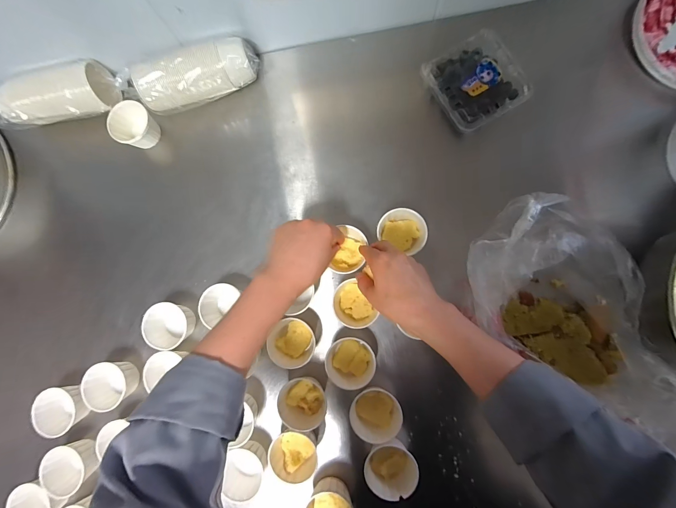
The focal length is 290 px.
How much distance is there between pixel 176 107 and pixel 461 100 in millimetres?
428

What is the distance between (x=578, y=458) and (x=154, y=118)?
0.668m

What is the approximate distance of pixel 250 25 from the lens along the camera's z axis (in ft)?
1.431

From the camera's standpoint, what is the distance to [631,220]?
491 mm

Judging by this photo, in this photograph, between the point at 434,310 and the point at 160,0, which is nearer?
the point at 434,310

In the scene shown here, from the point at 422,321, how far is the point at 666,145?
1.549ft

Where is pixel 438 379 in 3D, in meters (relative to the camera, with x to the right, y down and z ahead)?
(0.144, 0.180, 0.413)

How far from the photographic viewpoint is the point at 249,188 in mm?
470

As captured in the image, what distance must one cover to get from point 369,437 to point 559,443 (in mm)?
229

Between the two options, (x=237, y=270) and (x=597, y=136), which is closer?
(x=237, y=270)

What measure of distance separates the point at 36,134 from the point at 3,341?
1.223 feet

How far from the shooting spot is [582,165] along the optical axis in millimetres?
560

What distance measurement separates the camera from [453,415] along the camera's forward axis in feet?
1.336

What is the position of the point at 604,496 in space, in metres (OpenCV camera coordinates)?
(0.187, 0.170, 0.203)

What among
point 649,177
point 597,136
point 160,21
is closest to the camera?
point 160,21

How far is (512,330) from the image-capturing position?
1.298 ft

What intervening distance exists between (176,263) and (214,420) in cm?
30.4

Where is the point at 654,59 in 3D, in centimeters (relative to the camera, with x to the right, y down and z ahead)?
(45.5, -27.9, 41.5)

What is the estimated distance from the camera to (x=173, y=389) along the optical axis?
0.242 m

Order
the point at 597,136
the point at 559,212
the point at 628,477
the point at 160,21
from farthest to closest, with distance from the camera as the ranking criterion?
the point at 597,136 → the point at 160,21 → the point at 559,212 → the point at 628,477

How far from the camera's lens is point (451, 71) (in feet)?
1.392

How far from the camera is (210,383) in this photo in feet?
0.815
